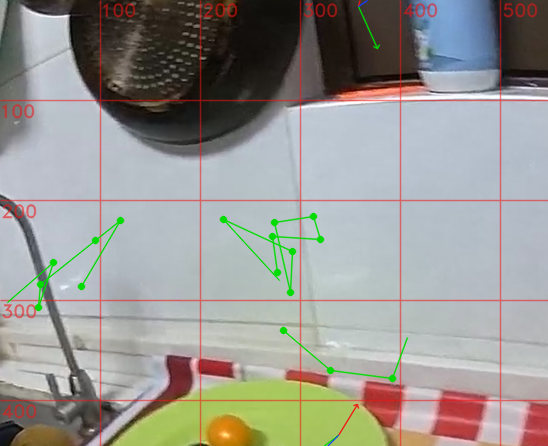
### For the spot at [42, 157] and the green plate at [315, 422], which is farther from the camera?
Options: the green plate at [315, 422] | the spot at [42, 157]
the spot at [42, 157]

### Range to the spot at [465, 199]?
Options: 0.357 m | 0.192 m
0.357 m

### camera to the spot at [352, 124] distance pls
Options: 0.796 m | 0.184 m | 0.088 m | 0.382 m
0.382 m

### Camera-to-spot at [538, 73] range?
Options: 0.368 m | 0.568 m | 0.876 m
0.368 m

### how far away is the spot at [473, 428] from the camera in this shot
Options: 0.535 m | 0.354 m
0.354 m

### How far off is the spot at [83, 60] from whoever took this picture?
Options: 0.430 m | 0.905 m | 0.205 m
0.430 m

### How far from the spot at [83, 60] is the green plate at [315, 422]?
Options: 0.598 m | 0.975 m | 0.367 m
0.367 m

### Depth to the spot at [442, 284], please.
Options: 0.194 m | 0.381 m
0.381 m

